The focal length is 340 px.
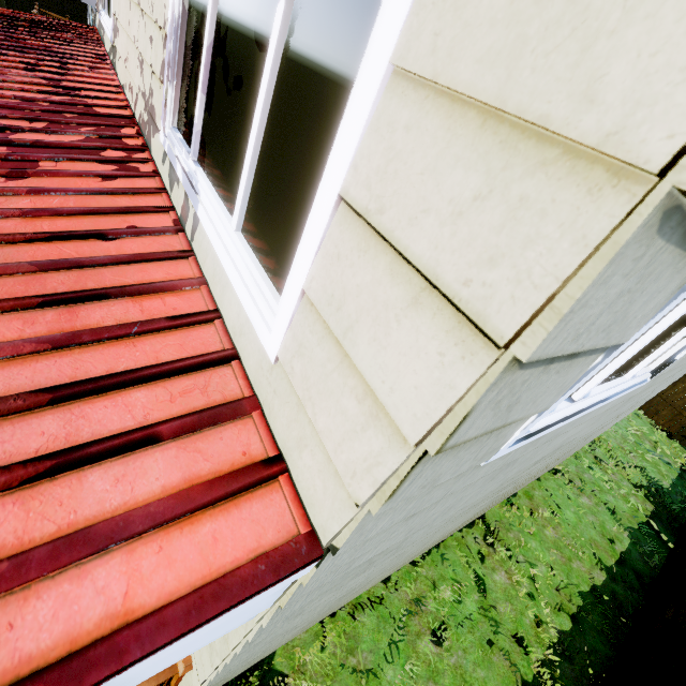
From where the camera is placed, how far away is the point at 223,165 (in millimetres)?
1491

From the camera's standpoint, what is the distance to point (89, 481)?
2.97 ft

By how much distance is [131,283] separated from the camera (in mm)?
1465

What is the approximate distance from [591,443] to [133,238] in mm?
11550

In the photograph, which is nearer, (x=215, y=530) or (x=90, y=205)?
(x=215, y=530)

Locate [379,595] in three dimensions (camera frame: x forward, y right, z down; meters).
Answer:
(4.52, 0.49, 3.33)

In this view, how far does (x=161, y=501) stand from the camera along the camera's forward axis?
90 centimetres

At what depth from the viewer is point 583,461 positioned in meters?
8.61

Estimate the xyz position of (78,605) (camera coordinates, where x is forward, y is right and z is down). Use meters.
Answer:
(0.73, -0.57, 0.56)

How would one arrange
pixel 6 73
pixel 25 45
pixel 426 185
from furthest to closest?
pixel 25 45 → pixel 6 73 → pixel 426 185

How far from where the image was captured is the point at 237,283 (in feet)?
4.19

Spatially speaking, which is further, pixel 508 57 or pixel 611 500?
pixel 611 500

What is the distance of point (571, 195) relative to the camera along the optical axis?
420 millimetres

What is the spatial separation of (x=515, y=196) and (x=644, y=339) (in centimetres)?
116

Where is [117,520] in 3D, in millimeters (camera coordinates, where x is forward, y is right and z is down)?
(845, -556, 437)

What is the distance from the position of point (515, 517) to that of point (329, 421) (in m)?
7.14

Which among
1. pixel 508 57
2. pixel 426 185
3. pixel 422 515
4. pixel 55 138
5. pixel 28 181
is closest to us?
pixel 508 57

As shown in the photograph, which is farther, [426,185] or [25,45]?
[25,45]

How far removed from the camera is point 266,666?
11.8ft

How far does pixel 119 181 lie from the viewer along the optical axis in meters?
2.06

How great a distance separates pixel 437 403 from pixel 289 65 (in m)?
1.06

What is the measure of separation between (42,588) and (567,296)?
1.15m

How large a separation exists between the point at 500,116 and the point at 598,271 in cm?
26
